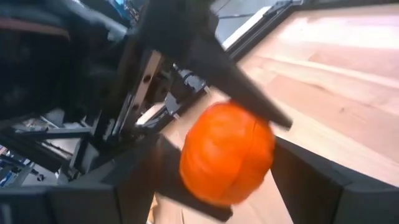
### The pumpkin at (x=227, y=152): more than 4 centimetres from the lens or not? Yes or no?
yes

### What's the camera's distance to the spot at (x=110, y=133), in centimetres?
12.8

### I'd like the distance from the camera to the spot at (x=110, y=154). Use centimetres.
12.8

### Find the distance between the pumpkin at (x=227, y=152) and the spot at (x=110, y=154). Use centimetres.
7.9

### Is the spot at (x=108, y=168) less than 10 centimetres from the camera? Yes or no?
yes

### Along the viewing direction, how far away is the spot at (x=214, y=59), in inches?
4.0

